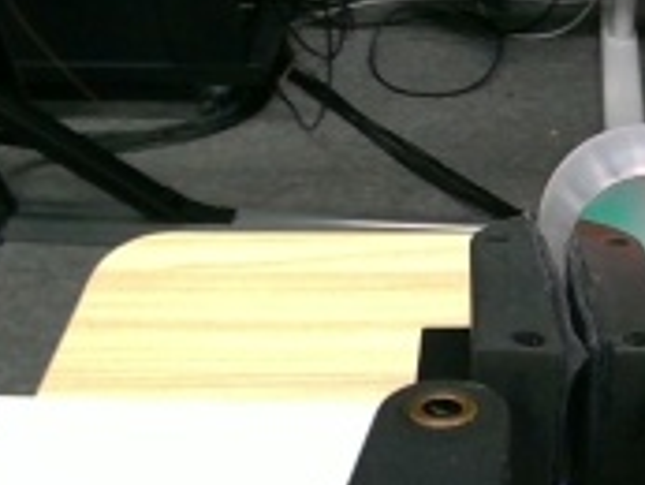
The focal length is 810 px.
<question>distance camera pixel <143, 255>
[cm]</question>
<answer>Estimated at 34.5 cm.</answer>
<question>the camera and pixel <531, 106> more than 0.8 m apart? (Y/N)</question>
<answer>Y</answer>
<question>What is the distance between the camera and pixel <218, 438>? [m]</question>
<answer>0.252 m or so.</answer>
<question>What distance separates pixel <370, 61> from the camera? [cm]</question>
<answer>I'd say 155.8 cm.</answer>
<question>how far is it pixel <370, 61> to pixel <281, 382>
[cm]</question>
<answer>I'd say 133.3 cm.</answer>
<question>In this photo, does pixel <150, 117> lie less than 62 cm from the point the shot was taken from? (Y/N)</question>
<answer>N</answer>
